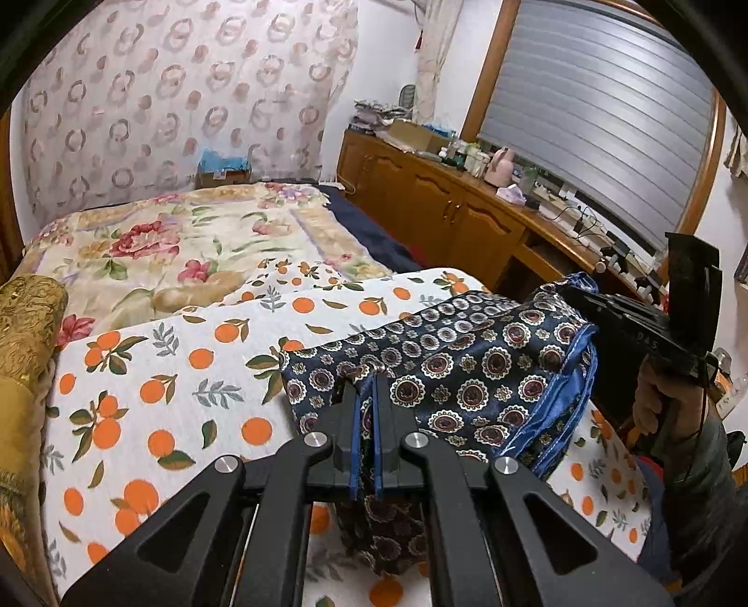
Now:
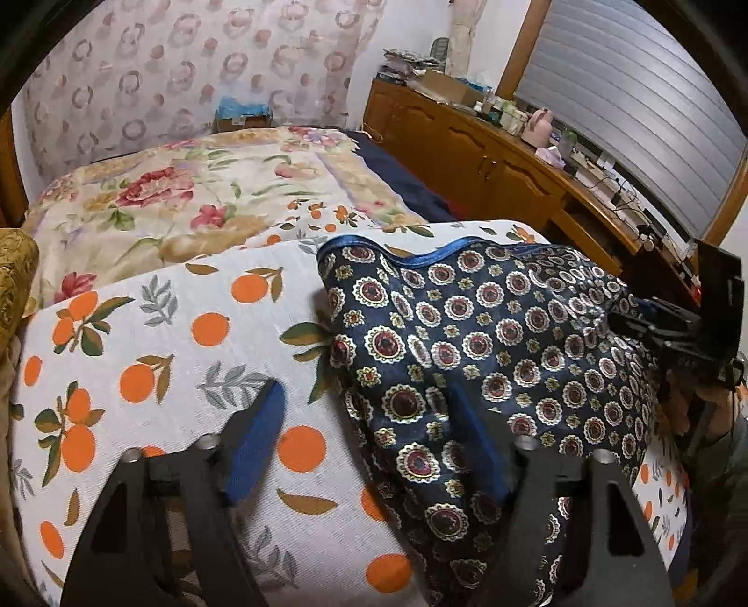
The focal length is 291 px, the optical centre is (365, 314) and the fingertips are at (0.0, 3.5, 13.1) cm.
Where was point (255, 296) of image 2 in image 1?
[230, 338]
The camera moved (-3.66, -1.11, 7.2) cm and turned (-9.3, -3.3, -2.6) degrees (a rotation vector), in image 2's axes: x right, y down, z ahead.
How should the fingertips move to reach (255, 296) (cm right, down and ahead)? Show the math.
In image 1: (230, 338)
Lens distortion: too large to triangulate
Estimated depth ≈ 14.5 cm
Right of the camera ≈ -5.8 cm
Down from the camera ≈ -1.0 cm
Offset = (right, down, depth) - fingertips = (-5.8, -1.0, 14.5) - (0.0, 3.5, 13.1) = (-5.8, -4.5, 1.4) cm
Would closing now pinch that exact spot? no
